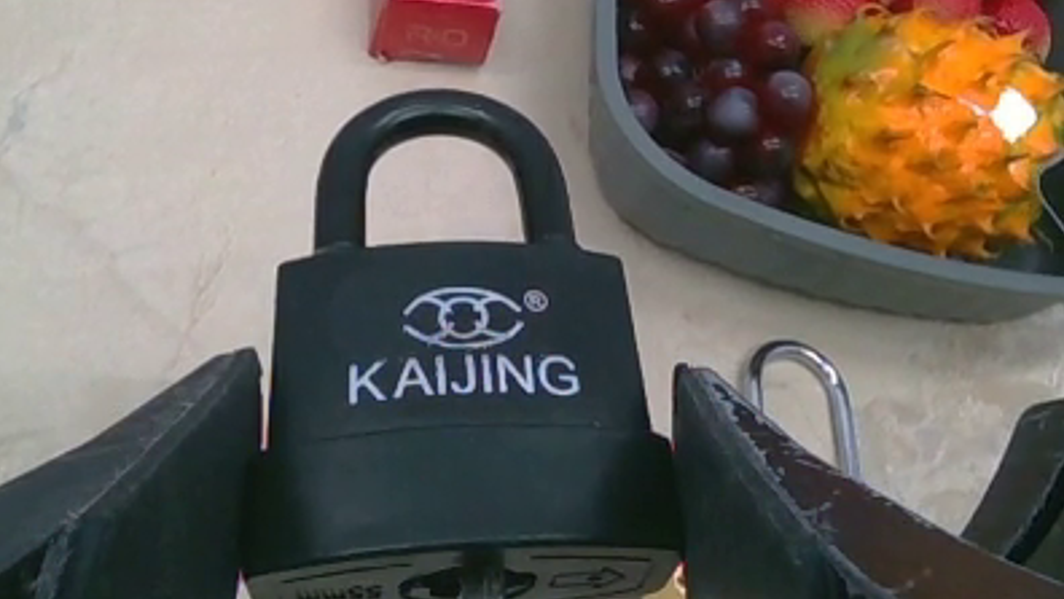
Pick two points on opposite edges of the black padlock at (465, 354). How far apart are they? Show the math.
Physical size ≈ 5.1 cm
Endpoints: (275, 354), (635, 354)
Size in pixels = 635 − 275 = 360 px
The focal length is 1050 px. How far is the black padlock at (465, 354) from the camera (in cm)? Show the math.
Depth = focal length × physical size / size in pixels = 1050 × 5.1 / 360 = 14.9 cm
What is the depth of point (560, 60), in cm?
47.1
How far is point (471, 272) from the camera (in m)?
0.15
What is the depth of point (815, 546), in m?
0.09
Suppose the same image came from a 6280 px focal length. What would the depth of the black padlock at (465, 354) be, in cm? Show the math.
Depth = focal length × physical size / size in pixels = 6280 × 5.1 / 360 = 89.0 cm
